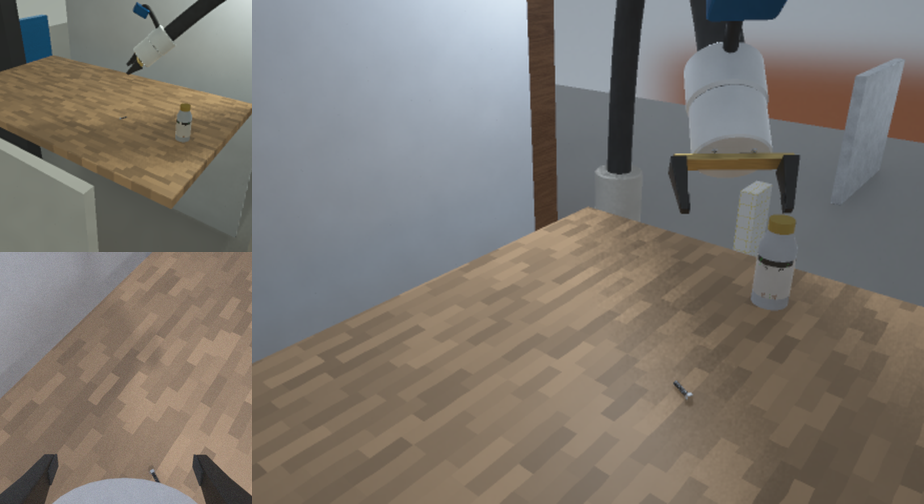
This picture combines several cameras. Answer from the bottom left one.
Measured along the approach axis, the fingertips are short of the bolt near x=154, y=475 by 13 centimeters.
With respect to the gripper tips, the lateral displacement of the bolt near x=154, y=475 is 4 centimeters right.
